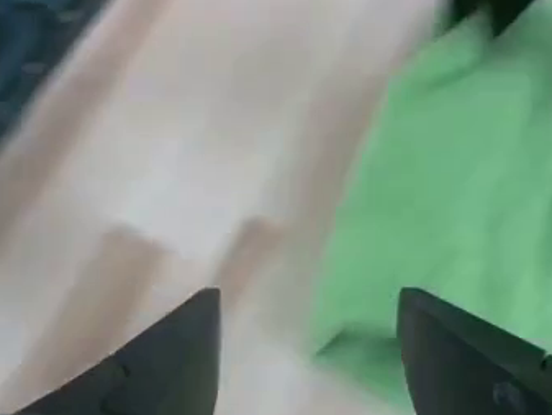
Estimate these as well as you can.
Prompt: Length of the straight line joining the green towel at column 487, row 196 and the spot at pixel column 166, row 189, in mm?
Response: 127mm

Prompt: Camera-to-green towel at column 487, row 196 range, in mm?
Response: 212mm

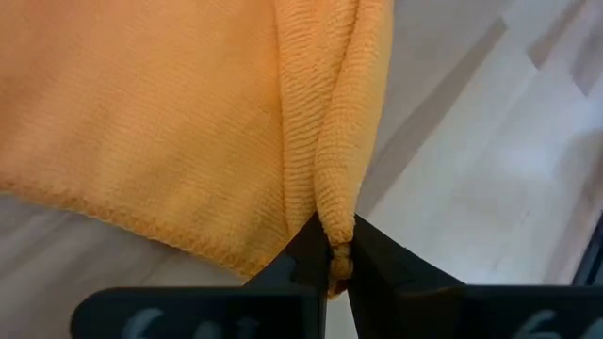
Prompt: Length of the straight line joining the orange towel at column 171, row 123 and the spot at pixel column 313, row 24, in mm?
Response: 64mm

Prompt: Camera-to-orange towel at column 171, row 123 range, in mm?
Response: 103mm

